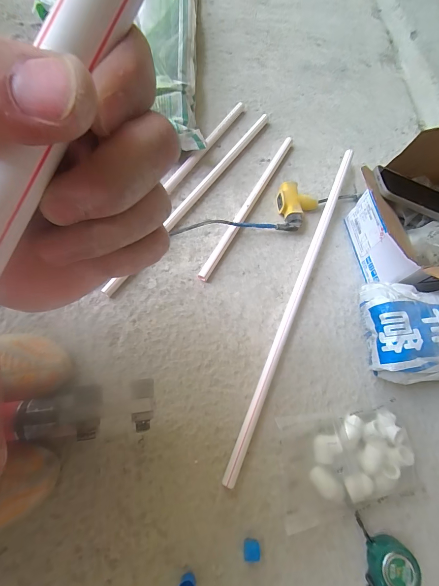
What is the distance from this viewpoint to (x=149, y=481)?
1.469ft

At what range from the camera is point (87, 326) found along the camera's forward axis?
53.1 centimetres

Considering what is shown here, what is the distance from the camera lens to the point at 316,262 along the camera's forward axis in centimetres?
61.5

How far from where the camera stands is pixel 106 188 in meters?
0.10

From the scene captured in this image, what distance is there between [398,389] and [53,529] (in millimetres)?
603

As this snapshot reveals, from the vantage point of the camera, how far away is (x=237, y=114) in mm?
754

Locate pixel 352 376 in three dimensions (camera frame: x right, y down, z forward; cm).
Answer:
(25.0, 15.7, 54.0)

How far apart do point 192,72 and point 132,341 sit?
680 mm

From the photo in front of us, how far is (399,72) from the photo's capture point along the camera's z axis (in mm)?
886

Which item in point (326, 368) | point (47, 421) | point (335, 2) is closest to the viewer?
point (47, 421)

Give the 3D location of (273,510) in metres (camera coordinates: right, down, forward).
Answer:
(0.083, 0.335, 0.444)

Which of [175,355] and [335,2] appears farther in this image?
[335,2]

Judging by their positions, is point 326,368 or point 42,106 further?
point 326,368

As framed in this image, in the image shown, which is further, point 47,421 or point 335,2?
point 335,2

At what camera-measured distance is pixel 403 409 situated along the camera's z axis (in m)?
0.51

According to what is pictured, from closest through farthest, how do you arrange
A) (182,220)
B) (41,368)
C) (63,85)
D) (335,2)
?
(63,85) → (41,368) → (182,220) → (335,2)

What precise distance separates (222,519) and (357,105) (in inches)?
39.32

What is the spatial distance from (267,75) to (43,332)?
88.4 cm

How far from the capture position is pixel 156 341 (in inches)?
20.87

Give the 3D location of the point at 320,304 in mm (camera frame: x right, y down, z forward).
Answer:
(205, 24, 583)

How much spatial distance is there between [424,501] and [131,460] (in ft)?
1.54

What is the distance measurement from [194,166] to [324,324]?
1.521 ft

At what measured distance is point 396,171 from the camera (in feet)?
1.69
